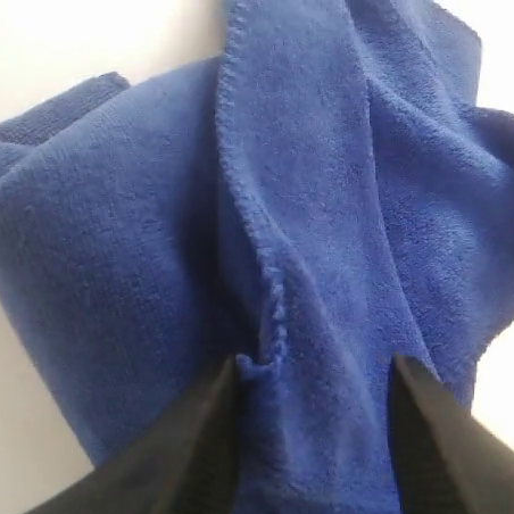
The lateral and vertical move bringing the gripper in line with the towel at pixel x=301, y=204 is 0 cm to the left and 3 cm up.
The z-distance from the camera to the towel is 16 cm.
